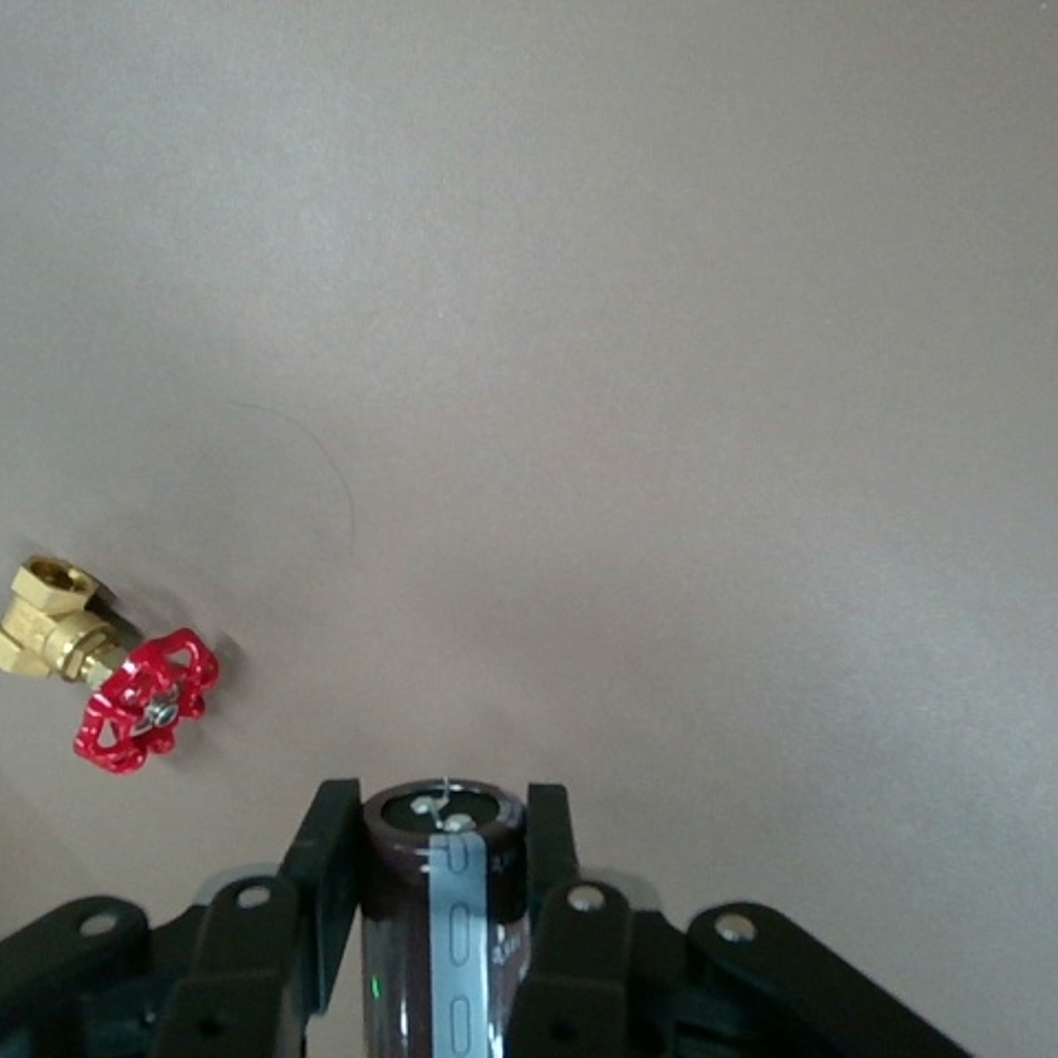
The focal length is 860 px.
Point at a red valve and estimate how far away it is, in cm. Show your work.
Pixel: (137, 710)
Edges: (94, 762), (204, 645)
Apparent span = sqrt((204 - 94)^2 + (762 - 645)^2) = 161 px
True span: about 4.8 cm
Depth = focal length * true span / apparent span = 860 * 4.8 / 161 = 25.6 cm
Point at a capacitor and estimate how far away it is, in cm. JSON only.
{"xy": [446, 935], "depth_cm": 13.7}
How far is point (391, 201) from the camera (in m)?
0.28
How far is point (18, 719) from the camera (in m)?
0.31
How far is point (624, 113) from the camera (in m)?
0.27
